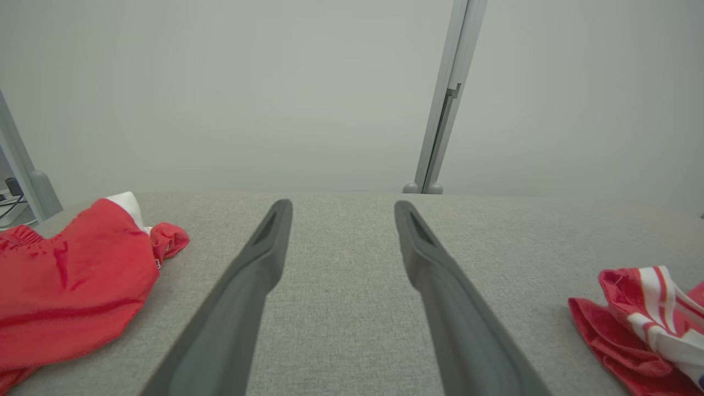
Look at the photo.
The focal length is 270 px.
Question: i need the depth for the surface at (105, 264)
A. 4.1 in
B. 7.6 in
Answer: B

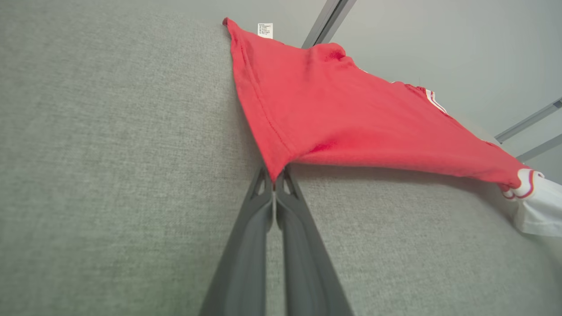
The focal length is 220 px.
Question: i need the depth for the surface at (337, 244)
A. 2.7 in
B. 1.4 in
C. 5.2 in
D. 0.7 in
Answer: C

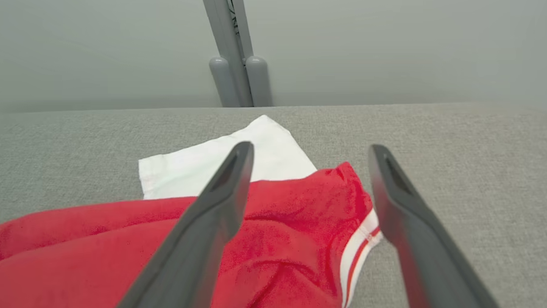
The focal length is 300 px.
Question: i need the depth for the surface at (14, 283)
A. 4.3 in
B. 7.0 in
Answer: B

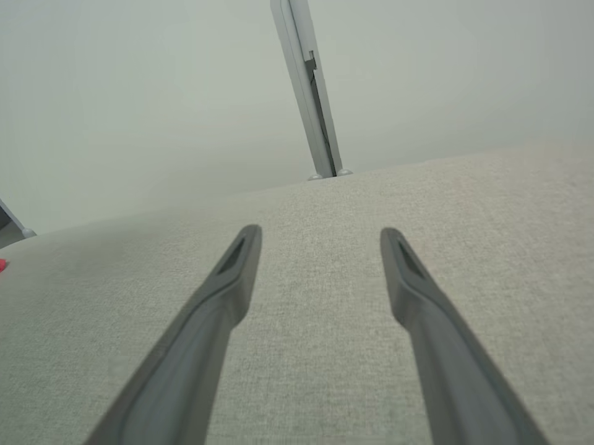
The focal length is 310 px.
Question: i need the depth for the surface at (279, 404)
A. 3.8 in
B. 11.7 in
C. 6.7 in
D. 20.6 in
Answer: C

